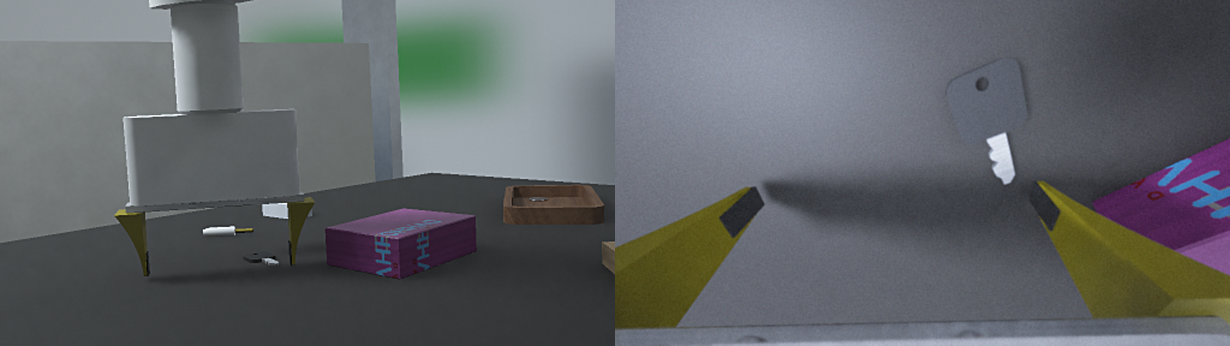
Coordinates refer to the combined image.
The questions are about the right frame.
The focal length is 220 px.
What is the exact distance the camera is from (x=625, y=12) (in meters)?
0.059

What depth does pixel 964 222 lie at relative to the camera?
9.7 cm

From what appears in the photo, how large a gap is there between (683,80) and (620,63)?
17 millimetres

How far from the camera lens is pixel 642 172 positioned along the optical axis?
8.4 cm

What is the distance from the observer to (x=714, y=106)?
0.072 meters

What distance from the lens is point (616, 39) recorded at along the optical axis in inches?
2.45

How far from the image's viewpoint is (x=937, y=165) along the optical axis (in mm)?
83

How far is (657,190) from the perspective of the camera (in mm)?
89

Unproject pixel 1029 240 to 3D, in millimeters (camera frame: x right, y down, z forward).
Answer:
(51, 32, 103)

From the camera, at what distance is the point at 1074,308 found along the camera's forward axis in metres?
0.133

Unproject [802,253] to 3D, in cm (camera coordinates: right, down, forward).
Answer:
(-5.9, 3.9, 10.8)

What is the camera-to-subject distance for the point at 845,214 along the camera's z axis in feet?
0.311

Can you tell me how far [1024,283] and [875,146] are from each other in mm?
109

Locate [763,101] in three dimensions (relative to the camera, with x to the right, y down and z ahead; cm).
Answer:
(-5.2, -2.3, 7.1)
